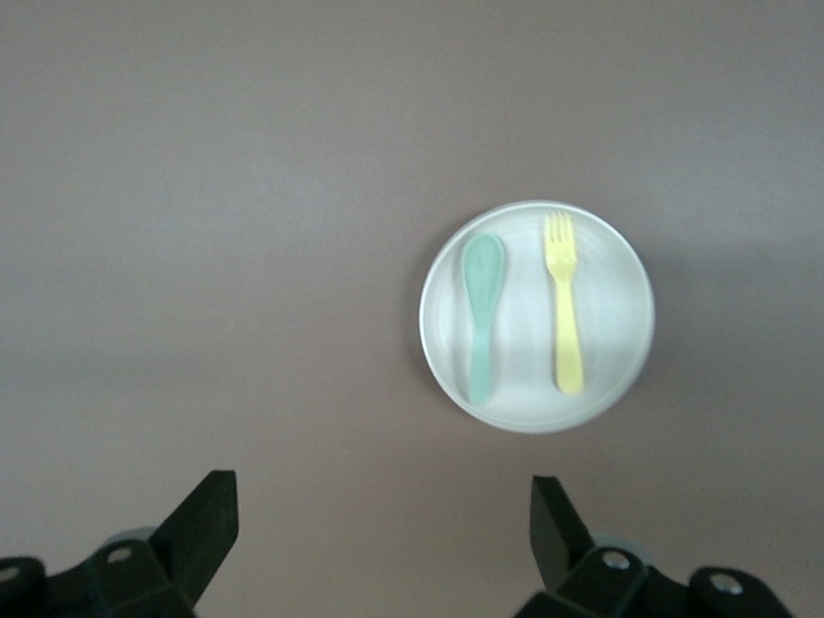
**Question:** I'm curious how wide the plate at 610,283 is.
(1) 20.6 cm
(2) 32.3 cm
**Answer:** 1

